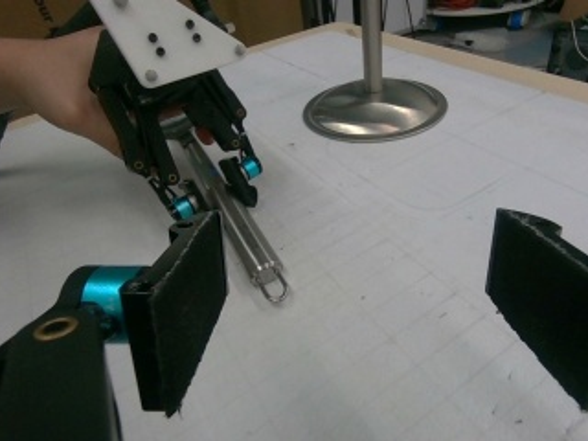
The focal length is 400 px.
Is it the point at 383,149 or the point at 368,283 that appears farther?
the point at 383,149

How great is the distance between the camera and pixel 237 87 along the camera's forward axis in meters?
0.52

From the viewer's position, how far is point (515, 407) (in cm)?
16.7

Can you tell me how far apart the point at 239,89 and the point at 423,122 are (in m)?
0.25

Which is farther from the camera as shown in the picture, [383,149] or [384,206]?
[383,149]

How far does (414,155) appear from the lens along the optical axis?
0.33 metres

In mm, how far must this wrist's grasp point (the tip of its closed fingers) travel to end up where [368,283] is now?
129

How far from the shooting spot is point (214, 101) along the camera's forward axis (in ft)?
0.92

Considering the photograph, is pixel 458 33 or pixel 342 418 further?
pixel 458 33

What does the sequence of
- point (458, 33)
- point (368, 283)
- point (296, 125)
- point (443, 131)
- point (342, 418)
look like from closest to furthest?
point (342, 418) < point (368, 283) < point (443, 131) < point (296, 125) < point (458, 33)

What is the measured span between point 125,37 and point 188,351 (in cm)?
17.7

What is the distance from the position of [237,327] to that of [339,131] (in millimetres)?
223

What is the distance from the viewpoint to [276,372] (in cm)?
20.0

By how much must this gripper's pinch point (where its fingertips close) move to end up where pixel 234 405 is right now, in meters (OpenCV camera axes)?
(-0.043, 0.081, 0.079)

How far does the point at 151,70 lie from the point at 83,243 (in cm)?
16.4

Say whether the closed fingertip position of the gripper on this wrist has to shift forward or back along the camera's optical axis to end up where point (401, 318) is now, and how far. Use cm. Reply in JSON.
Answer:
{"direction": "forward", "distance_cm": 9.9}

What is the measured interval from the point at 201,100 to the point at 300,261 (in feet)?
0.42

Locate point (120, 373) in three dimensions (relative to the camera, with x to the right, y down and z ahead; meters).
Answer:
(-0.091, 0.081, 0.215)

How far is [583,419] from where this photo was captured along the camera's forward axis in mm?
158

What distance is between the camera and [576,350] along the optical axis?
2.78 inches

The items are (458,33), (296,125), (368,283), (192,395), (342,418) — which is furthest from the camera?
(458,33)

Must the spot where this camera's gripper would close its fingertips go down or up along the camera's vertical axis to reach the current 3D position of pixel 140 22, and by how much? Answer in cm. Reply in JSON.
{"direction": "up", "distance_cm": 10.4}

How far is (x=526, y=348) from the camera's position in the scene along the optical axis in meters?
0.19

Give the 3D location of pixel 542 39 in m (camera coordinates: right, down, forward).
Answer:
(1.453, -1.057, 2.236)

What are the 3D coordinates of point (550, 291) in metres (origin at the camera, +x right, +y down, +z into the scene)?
(0.052, 0.014, 0.078)

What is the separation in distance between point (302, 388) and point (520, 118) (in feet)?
1.02

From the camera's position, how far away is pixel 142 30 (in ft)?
0.66
